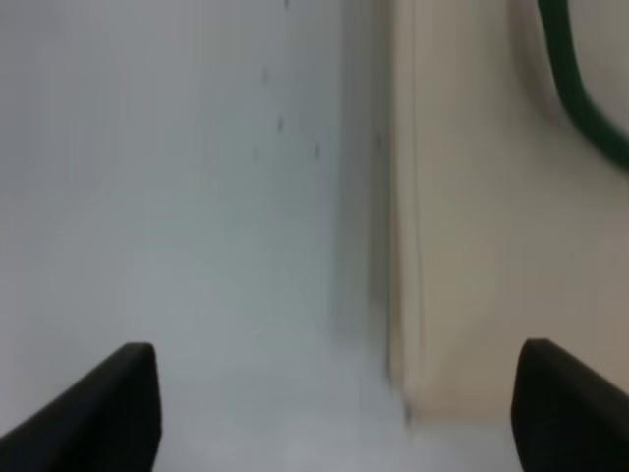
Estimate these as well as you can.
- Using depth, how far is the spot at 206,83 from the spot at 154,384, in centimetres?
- Around 23.4 cm, point to point.
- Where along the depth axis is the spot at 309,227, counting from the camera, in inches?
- Roughly 13.1 in from the viewpoint.
